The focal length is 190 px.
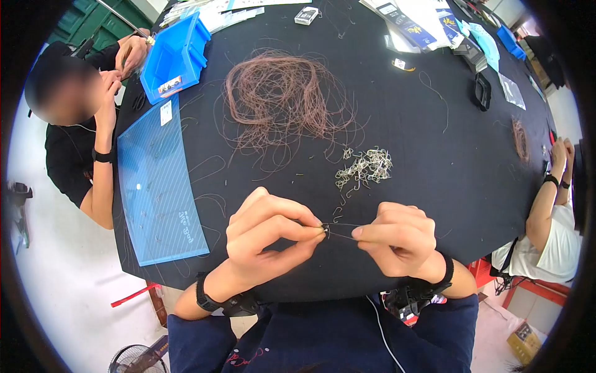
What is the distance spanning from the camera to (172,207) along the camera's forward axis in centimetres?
28.4

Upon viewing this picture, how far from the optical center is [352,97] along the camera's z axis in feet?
0.874

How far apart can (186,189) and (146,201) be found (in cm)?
11.2

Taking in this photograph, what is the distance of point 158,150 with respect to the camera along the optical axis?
29.0cm

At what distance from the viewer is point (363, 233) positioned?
0.140 metres

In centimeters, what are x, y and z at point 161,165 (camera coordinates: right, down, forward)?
(-25.4, -4.1, 28.7)

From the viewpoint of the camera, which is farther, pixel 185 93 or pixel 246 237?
pixel 185 93

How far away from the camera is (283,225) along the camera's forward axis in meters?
0.142

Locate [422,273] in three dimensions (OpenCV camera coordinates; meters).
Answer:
(0.153, 0.105, 0.178)

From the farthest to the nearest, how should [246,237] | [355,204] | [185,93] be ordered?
1. [185,93]
2. [355,204]
3. [246,237]

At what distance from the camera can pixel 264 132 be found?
27.2 centimetres

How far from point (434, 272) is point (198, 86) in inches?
19.25

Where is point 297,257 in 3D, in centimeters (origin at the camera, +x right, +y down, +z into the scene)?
(0.0, 6.2, 16.0)

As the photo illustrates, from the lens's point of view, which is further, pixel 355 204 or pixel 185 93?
pixel 185 93

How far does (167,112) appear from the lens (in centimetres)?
29.2

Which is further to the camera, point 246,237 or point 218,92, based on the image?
point 218,92

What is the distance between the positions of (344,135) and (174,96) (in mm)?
335

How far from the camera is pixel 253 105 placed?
0.279 metres

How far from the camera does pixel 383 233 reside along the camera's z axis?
0.128 metres

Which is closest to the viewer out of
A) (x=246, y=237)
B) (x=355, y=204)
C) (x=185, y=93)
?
(x=246, y=237)

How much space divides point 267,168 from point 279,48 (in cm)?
23.0

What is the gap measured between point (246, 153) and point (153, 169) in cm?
20.3

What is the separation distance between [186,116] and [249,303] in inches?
13.19
